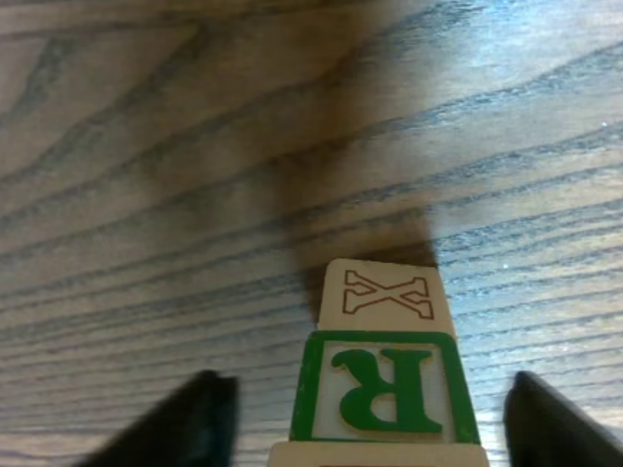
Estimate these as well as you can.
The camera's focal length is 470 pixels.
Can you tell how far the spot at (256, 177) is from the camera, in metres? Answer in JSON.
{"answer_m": 0.116}
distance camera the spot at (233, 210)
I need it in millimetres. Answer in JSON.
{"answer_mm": 120}
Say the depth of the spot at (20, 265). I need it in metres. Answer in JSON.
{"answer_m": 0.136}
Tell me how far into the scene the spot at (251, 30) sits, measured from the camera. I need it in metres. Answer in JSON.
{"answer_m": 0.100}
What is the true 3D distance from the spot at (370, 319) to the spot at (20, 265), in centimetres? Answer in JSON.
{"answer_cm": 10.0}
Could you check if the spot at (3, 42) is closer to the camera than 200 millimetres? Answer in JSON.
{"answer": true}
